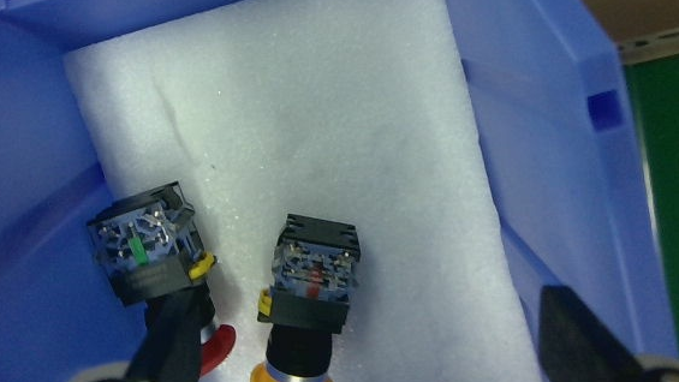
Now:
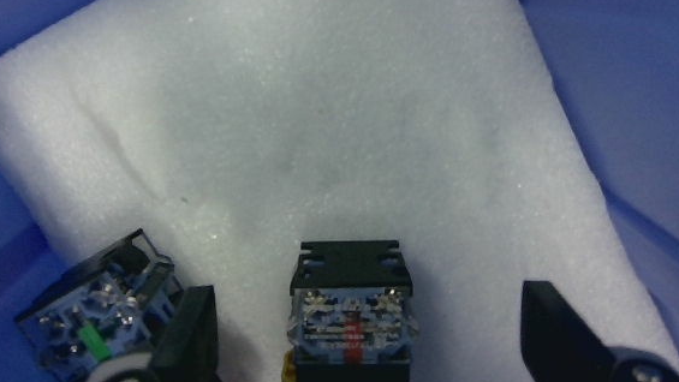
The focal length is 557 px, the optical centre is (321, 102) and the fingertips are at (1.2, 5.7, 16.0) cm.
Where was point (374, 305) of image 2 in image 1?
[333, 260]
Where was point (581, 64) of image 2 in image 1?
[495, 130]
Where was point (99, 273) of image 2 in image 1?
[153, 202]
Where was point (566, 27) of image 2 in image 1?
[491, 104]
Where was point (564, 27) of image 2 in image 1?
[489, 103]
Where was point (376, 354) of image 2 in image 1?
[328, 295]
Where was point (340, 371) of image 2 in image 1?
[302, 302]
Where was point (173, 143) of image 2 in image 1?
[214, 126]
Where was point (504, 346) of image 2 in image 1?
[414, 318]
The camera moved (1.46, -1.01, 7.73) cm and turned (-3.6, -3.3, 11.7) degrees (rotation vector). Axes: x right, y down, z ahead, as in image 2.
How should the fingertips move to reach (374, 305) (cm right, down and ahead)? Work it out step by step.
Same point in image 1: (333, 260)
Lens distortion: small
Without the rotation = (333, 260) rotated by (3.6, 3.3, -11.7) degrees = (392, 215)
Disparity in y = 215 - 305 = -90 px
Pixels from centre = 215 - 102 = 113 px
Depth = (focal length * move down - pixels from centre * move ahead) / disparity = (557 * (-1.01) - 113 * 7.73) / (-90) = (-562.57 - 873.49) / (-90) = -1436.06 / (-90) = 16.0 cm
Right of the camera = (x - centre x) * depth / focal length = (374 - 321) * 16.0 / 557 = 1.5 cm
Down from the camera = (y - centre y) * depth / focal length = (305 - 102) * 16.0 / 557 = 5.8 cm
From the fingertips = (right, down, depth) - fingertips = (1.5, 5.8, 16.0) - (1.2, 5.7, 16.0) = (0.3, 0.1, 0.0) cm
If I closed now, would that point be between the fingertips? yes
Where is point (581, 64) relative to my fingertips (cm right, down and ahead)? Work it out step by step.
Same point in image 1: (495, 130)
Lens distortion: small
Without the rotation = (495, 130) rotated by (3.6, 3.3, -11.7) degrees = (529, 56)
Disparity in x = 529 - 581 = -52 px
Pixels from centre = 529 - 321 = 208 px
Depth = (focal length * move right - pixels from centre * move ahead) / disparity = (557 * 1.46 - 208 * 7.73) / (-52) = (813.22 - 1607.84) / (-52) = -794.62 / (-52) = 15.3 cm
Right of the camera = (x - centre x) * depth / focal length = (581 - 321) * 15.3 / 557 = 7.1 cm
Down from the camera = (y - centre y) * depth / focal length = (64 - 102) * 15.3 / 557 = -1.0 cm
From the fingertips = (right, down, depth) - fingertips = (7.1, -1.0, 15.3) - (1.2, 5.7, 16.0) = (5.9, -6.7, -0.7) cm
If I closed now, would that point be between the fingertips? no
